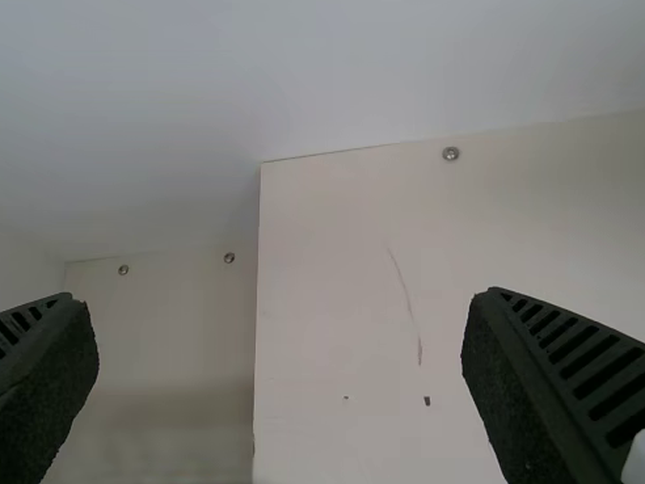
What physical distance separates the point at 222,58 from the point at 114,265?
370mm

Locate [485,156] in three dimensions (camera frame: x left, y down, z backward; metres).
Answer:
(-0.139, -0.072, -0.440)

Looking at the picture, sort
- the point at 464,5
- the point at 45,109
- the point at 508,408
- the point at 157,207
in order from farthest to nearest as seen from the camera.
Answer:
1. the point at 157,207
2. the point at 45,109
3. the point at 464,5
4. the point at 508,408

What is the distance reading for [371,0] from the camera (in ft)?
1.085

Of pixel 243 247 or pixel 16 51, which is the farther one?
pixel 243 247

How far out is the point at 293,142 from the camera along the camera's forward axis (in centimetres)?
45.5

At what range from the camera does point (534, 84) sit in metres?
0.399

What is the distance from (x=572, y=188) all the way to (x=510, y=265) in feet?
0.280

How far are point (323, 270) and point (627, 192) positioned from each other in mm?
247

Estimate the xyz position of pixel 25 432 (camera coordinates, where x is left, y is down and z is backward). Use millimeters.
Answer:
(50, 32, -83)

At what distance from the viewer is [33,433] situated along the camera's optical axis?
8.6 cm

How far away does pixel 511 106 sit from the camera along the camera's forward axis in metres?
0.421

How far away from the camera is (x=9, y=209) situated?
21.22 inches

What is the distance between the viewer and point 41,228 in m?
0.578

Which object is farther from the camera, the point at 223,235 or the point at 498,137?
the point at 223,235

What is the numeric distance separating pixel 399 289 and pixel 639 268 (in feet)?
0.576

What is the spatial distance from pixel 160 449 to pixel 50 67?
1.246 feet

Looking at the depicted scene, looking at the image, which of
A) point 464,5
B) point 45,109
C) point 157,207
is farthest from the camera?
point 157,207

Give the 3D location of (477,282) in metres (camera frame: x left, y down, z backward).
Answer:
(-0.119, 0.031, -0.393)

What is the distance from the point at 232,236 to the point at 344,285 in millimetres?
239

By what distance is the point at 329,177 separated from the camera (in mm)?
460

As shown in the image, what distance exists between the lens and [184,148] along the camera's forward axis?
461mm

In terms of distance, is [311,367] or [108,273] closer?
[311,367]
